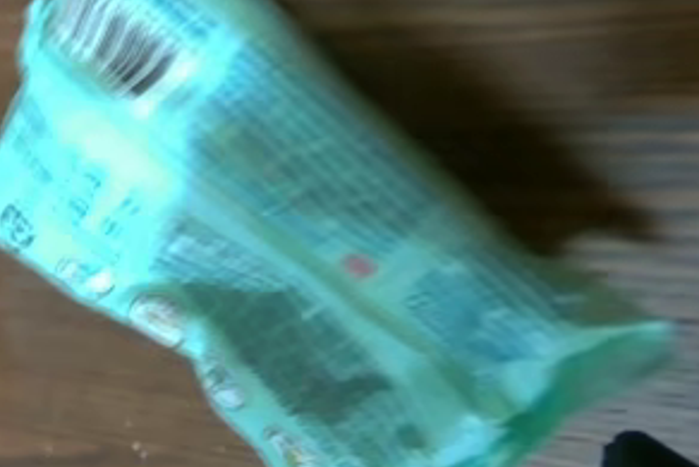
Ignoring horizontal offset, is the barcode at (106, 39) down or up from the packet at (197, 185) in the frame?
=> up
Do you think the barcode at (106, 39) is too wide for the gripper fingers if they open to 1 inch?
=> Nope.
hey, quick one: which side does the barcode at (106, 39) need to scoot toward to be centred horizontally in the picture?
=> right
